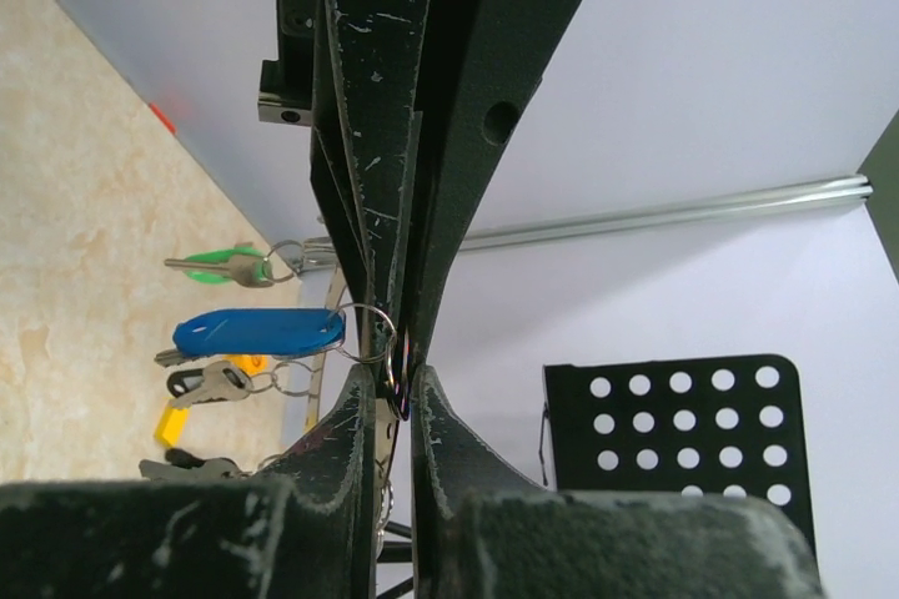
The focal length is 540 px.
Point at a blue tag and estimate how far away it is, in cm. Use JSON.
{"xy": [255, 331], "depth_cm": 13.9}
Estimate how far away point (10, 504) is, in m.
0.032
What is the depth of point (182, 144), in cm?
77.6
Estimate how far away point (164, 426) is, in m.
0.602
